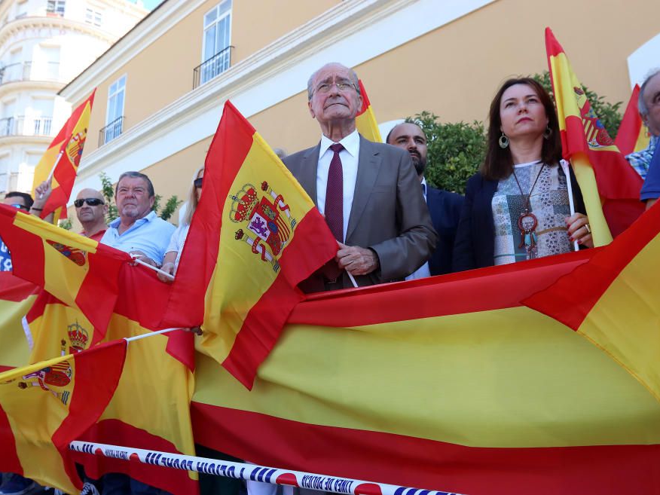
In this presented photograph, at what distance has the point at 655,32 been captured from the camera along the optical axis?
20.1ft

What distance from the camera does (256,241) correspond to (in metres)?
2.48

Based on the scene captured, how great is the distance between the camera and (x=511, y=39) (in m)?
7.41

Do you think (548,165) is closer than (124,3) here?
Yes

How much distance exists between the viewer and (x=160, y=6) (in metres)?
15.2

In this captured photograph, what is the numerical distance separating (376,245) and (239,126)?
0.78m

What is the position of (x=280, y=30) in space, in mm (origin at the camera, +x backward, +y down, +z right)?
(-11409, -4167, -949)

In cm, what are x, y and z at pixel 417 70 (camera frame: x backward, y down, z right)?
(-856, -254, 124)

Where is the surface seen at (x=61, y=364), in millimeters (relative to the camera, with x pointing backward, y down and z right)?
(-2752, 546, -1256)

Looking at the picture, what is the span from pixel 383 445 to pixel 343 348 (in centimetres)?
40

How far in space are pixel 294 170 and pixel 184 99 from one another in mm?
11270

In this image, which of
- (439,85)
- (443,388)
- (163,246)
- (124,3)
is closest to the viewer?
(443,388)

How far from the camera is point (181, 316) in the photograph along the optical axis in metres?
2.49

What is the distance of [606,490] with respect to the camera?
1.75 m

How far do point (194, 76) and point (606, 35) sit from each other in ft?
31.6

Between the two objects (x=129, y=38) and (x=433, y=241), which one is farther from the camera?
(x=129, y=38)

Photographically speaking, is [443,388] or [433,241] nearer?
[443,388]

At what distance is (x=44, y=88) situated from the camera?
31.0m

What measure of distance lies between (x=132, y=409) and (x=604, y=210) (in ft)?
7.93

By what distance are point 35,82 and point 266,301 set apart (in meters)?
33.3

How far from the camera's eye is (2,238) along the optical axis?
3184 mm

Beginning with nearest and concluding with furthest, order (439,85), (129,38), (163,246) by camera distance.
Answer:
(163,246) < (439,85) < (129,38)

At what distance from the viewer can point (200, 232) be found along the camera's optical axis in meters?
2.50
